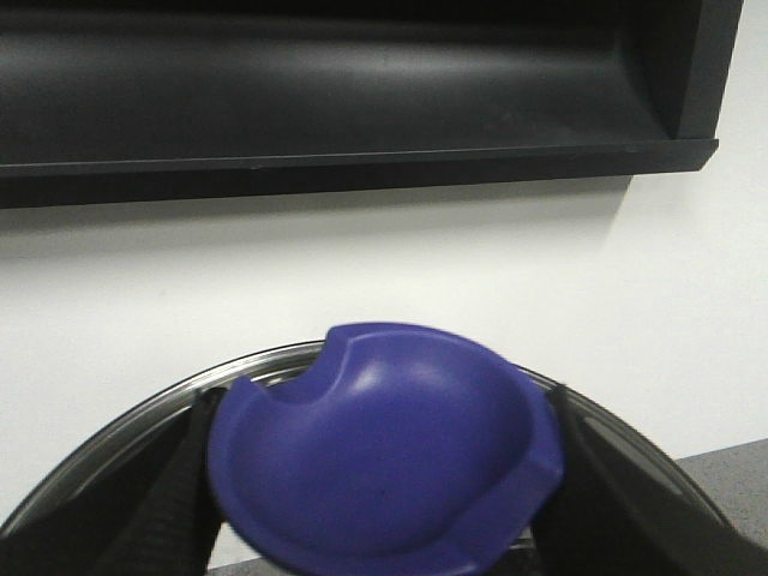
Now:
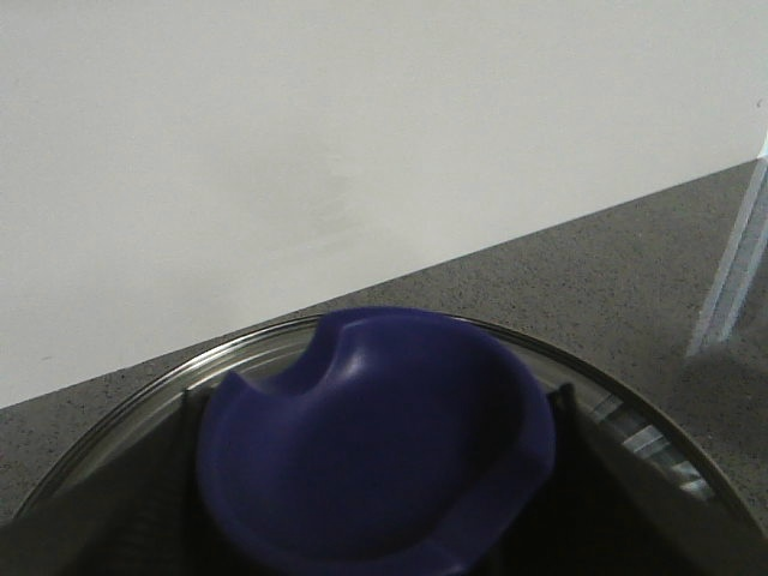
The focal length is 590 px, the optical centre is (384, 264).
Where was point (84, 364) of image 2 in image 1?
hidden
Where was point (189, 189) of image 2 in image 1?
hidden
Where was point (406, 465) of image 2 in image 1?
moved
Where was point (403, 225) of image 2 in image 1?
hidden
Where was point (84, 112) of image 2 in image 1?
hidden
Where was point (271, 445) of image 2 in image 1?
on the gripper
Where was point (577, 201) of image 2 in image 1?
[705, 441]
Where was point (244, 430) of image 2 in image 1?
on the gripper
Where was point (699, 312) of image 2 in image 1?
out of view
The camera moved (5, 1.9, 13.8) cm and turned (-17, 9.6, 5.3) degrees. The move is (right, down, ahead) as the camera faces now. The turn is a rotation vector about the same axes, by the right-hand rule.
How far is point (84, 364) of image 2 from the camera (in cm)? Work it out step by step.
Same point in image 1: hidden, so can't triangulate
Depth by eye: about 36.9 cm
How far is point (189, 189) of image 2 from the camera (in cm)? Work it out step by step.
Same point in image 1: hidden, so can't triangulate
Depth by eye: about 34.6 cm
